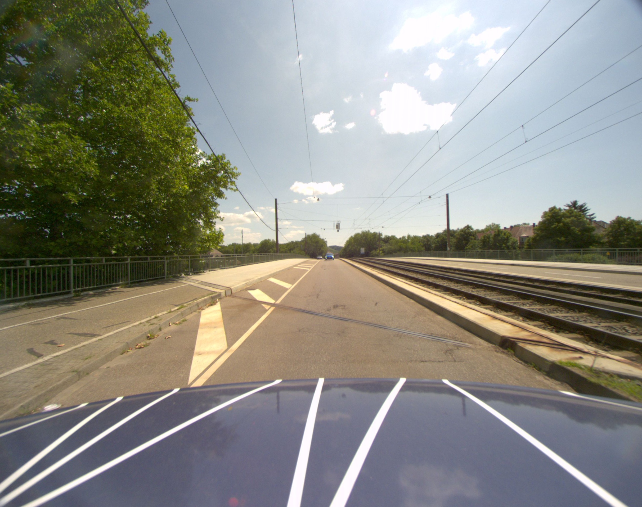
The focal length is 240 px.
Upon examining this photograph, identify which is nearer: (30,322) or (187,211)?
(30,322)

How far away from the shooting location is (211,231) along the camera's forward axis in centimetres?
1465

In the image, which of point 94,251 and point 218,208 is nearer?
point 94,251

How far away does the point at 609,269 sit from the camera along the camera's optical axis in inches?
556

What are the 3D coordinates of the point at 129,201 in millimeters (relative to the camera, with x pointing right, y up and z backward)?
(-7832, 2110, -9895)

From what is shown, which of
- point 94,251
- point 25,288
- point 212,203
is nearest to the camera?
point 25,288

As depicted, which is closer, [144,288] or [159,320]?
[159,320]

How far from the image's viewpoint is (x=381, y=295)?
845cm

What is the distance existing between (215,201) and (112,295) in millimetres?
7685

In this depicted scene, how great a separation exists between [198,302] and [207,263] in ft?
33.2

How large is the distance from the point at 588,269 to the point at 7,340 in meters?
25.2

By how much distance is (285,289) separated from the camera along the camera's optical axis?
11122mm

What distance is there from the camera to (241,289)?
421 inches

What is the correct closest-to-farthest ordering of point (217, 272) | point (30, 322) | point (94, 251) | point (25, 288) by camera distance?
1. point (30, 322)
2. point (25, 288)
3. point (94, 251)
4. point (217, 272)

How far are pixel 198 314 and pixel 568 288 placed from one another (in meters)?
12.4

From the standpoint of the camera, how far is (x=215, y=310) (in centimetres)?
745

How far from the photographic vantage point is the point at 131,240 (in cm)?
1048

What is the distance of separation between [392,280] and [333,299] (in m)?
3.49

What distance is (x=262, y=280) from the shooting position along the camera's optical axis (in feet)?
46.7

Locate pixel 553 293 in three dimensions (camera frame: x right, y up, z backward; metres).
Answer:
(6.62, -1.16, -6.83)

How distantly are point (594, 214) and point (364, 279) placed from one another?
102 m

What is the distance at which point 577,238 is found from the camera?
5802cm

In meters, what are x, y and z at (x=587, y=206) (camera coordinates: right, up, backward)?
(82.02, 14.35, -74.11)
